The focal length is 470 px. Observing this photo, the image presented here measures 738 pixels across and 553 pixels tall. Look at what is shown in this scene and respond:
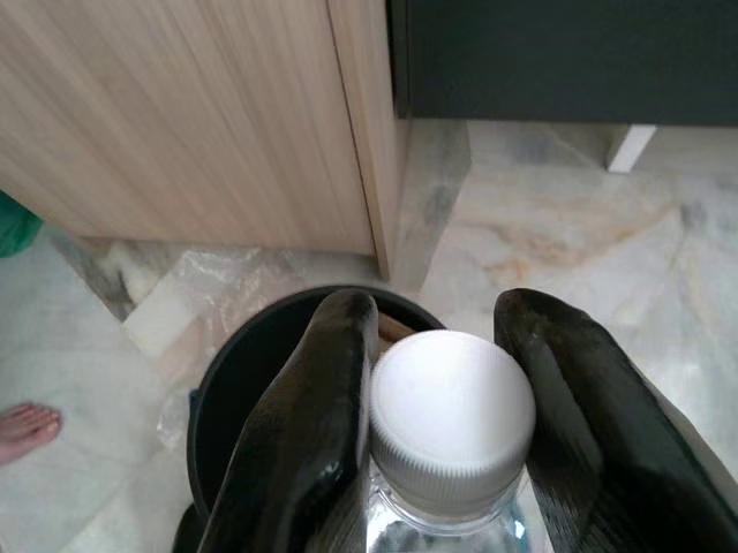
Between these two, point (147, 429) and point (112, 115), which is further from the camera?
point (147, 429)

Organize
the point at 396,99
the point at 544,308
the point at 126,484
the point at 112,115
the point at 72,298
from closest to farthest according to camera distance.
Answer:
the point at 544,308
the point at 112,115
the point at 396,99
the point at 126,484
the point at 72,298

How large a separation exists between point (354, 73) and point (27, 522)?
2.679 ft

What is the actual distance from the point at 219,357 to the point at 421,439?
0.444 metres

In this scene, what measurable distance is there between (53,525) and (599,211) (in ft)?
3.373

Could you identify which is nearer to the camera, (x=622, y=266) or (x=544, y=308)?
(x=544, y=308)

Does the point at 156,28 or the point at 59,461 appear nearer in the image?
the point at 156,28

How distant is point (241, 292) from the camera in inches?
32.52

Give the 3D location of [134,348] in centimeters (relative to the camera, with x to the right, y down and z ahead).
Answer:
(-41.0, 13.7, 81.7)

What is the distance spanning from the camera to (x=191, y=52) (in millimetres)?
407

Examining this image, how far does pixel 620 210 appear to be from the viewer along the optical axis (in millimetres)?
826

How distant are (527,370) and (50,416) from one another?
0.924m

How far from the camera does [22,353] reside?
0.846m

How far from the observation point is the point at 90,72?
445 mm

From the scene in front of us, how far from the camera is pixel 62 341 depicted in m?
0.845

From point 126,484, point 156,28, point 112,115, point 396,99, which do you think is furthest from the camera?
point 126,484

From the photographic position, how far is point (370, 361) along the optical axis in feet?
0.244

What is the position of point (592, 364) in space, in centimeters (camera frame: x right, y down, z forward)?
(3.1, 1.3, 6.4)

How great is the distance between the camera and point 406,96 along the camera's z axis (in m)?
0.614

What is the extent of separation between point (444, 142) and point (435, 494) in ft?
2.986

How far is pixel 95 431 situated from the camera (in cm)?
76.4

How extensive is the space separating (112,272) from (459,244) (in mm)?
657

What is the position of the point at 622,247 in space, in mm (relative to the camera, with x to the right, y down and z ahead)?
(442, -42, 799)
